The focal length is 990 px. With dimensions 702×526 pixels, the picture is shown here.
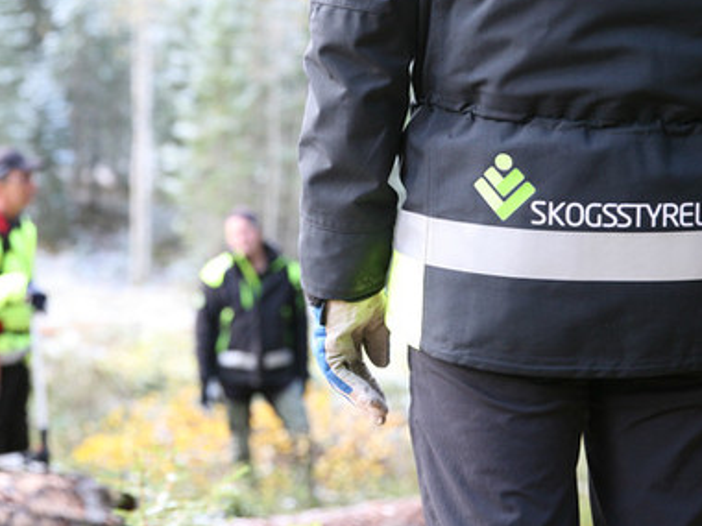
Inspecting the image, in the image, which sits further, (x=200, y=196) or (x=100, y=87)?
(x=100, y=87)

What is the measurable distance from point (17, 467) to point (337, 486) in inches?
121

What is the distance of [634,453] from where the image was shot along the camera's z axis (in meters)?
1.81

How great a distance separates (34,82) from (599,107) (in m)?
31.0

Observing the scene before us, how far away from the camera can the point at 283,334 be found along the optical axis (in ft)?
24.4

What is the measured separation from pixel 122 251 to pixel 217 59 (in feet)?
35.9

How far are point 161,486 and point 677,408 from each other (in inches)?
65.1

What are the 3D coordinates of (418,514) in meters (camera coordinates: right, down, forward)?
(0.27, 1.03, 4.09)

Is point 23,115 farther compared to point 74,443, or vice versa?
point 23,115

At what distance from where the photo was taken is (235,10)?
74.5 feet

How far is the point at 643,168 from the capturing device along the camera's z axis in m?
1.68

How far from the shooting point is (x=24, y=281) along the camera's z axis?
5560 millimetres

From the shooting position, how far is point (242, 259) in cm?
742

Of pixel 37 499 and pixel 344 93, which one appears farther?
pixel 37 499

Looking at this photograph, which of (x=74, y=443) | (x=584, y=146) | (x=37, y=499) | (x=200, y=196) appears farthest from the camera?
(x=200, y=196)

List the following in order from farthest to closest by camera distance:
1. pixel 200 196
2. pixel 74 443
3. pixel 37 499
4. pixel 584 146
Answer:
pixel 200 196 > pixel 74 443 > pixel 37 499 > pixel 584 146

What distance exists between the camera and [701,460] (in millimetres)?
1789

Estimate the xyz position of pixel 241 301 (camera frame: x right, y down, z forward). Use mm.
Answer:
(-825, 291, 7364)

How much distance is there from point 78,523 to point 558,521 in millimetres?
2593

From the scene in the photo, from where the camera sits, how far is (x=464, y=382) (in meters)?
1.76

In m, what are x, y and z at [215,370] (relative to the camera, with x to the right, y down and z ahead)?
(-1.04, 0.82, 7.54)

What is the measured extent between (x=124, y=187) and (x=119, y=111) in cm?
298

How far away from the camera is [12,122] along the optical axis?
26.1m
